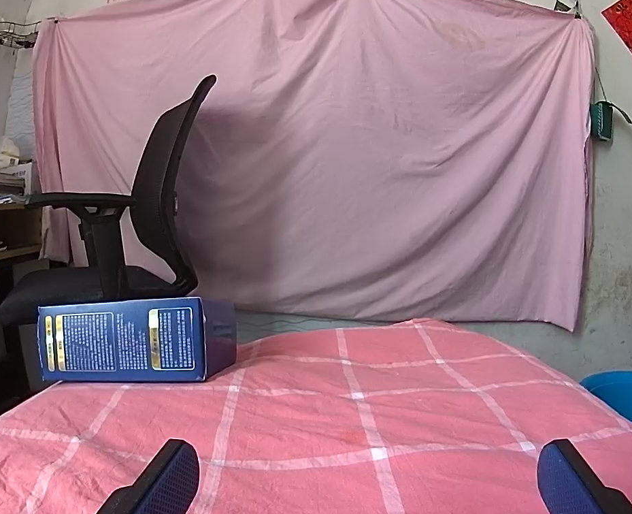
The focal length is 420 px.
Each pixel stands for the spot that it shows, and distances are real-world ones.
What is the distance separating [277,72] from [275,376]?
106.0 centimetres

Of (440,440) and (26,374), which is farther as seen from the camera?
(26,374)

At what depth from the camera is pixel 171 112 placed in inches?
41.32

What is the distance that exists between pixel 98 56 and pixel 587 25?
5.462 ft

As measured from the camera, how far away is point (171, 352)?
1.129 ft

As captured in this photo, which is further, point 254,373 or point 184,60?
point 184,60

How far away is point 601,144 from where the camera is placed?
47.41 inches

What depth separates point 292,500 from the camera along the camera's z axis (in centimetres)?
20.1

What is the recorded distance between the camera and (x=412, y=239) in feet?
3.95

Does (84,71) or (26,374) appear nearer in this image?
(84,71)

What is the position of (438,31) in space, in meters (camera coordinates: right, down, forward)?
(0.361, -0.737, 1.160)

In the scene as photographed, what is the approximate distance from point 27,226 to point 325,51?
1.04 meters

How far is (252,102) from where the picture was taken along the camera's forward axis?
3.895ft

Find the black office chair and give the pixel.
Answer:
(136, 234)

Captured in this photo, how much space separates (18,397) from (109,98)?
110.6cm

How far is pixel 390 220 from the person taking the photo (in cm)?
121.1

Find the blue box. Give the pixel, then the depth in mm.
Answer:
(136, 339), 345 mm

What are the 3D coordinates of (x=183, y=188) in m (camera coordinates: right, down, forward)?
(-0.400, -0.215, 1.209)

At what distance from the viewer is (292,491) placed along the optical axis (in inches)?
8.24
